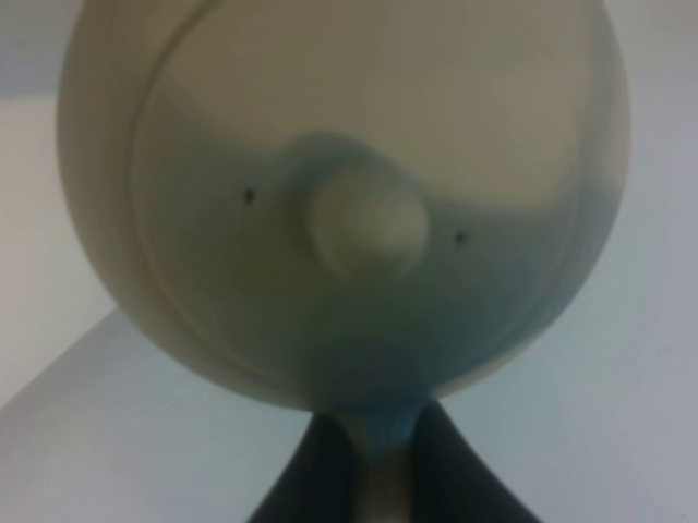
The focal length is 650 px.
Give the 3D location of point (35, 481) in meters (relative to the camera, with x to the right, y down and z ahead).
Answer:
(-0.166, 0.114, 0.353)

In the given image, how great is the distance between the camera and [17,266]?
0.26 metres

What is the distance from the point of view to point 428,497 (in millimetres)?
95

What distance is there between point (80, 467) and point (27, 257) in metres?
0.14

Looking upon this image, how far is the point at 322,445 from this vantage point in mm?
99

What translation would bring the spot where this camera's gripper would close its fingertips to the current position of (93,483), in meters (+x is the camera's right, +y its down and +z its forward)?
(-0.137, 0.082, 0.226)

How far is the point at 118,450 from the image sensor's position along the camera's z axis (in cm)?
33.5

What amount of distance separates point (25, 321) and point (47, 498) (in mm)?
115

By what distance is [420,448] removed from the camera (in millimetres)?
101

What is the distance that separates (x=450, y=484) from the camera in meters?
0.09

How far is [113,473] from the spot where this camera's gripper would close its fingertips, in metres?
0.26

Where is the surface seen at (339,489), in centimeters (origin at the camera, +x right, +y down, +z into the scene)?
(-0.1, 3.0, 8.9)

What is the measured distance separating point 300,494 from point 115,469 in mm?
285

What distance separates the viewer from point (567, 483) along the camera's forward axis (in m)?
0.32

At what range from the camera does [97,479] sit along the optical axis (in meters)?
0.34

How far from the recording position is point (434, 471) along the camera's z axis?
0.303ft

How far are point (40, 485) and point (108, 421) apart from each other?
64 mm

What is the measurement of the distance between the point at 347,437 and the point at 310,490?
17 millimetres

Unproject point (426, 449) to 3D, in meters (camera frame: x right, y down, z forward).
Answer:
(0.012, 0.027, 0.098)

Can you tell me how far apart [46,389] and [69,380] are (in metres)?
0.01
